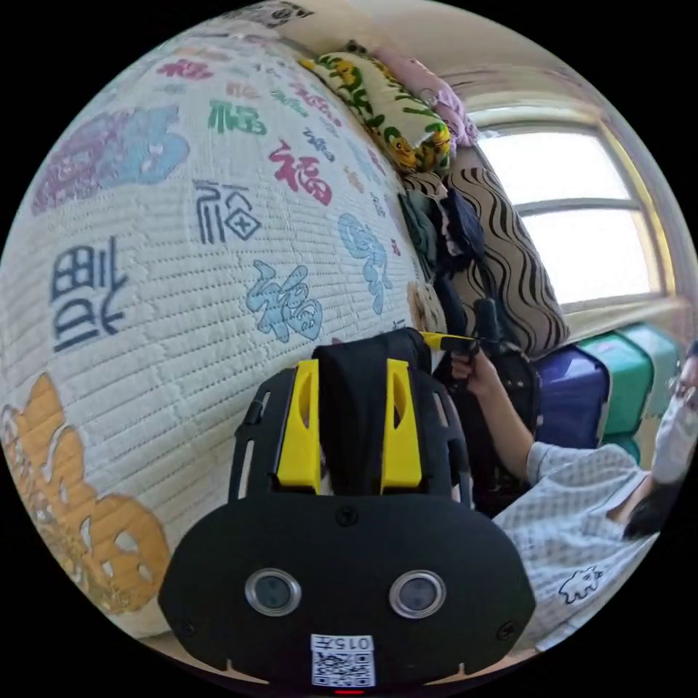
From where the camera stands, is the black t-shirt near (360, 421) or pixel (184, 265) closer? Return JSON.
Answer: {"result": "pixel (184, 265)"}
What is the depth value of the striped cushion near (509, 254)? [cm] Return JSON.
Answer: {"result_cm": 97.1}
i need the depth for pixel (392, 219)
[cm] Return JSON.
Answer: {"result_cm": 65.4}
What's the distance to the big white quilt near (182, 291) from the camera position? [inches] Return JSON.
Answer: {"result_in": 5.8}
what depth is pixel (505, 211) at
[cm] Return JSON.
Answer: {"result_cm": 91.0}
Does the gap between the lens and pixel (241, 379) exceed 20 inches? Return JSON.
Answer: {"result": false}
